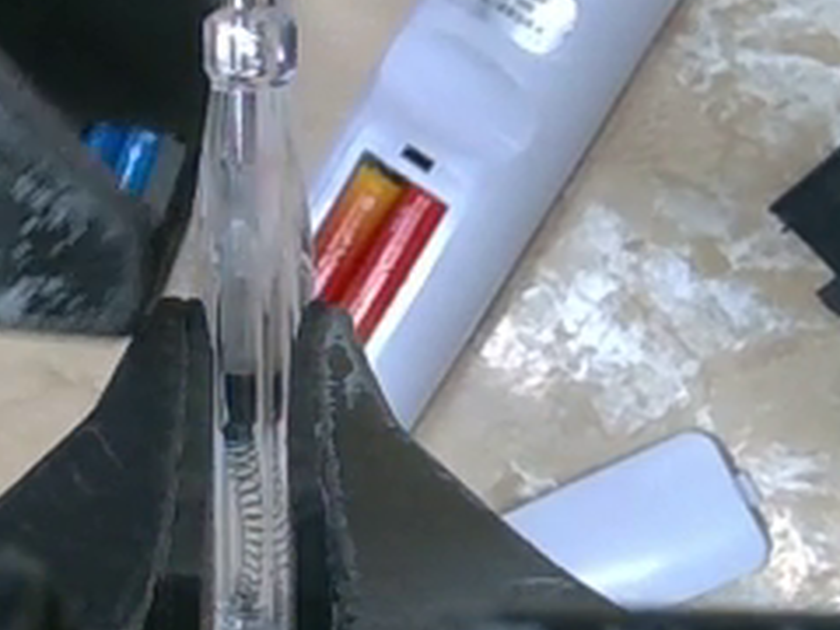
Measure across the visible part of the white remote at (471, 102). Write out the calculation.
Actual size ≈ 4.2 cm
Endpoints: (391, 53), (576, 167)
Size in the image = √((576 − 391)² + (167 − 53)²) = 217 px
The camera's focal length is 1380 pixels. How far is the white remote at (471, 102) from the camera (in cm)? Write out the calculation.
Distance = focal length × actual size ÷ size in the image = 1380 × 4.2 ÷ 217 = 26.7 cm
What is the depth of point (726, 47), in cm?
25.7
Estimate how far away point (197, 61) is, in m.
0.19
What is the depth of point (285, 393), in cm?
12.2
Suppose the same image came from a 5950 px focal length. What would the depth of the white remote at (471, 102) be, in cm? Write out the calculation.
Distance = focal length × actual size ÷ size in the image = 5950 × 4.2 ÷ 217 = 115.2 cm
